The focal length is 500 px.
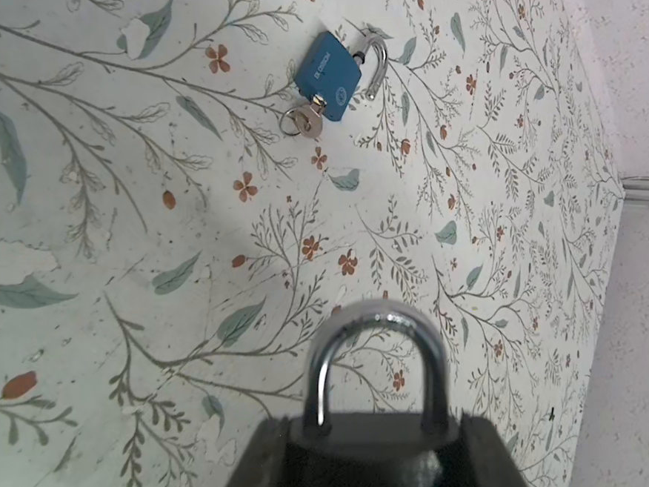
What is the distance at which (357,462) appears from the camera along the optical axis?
8.5cm

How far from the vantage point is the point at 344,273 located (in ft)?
1.071

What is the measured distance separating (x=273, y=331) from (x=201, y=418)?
2.06 inches

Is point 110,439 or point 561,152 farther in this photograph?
point 561,152

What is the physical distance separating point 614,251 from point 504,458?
2.693 feet

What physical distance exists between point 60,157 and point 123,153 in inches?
0.94

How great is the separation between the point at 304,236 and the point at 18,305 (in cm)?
14.1

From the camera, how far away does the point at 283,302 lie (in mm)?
294

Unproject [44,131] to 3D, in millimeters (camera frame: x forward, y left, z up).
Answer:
(200, 107, 42)

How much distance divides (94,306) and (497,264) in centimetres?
36.3

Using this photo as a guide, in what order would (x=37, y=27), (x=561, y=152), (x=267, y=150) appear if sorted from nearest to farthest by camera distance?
(x=37, y=27), (x=267, y=150), (x=561, y=152)

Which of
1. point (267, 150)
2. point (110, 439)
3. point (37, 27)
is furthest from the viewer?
point (267, 150)

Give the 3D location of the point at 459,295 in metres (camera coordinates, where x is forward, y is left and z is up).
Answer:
(0.433, -0.118, -0.040)

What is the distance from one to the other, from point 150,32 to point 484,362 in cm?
39.4

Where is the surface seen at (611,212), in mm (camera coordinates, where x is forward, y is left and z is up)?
(750, -458, 46)

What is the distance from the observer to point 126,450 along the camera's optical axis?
24.2 cm

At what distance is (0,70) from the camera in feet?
0.612

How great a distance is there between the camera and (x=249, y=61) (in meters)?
0.257

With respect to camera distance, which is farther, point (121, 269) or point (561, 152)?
point (561, 152)

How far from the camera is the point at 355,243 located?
0.330 m

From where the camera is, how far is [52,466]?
8.74 inches

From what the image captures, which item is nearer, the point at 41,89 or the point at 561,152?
the point at 41,89

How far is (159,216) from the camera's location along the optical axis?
0.236 metres
